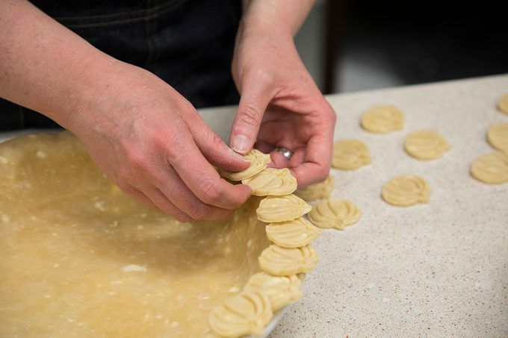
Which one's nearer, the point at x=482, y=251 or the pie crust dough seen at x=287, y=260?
The pie crust dough seen at x=287, y=260.
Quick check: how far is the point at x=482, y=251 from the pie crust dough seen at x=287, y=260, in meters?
0.22 meters.
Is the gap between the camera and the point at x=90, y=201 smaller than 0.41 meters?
No.
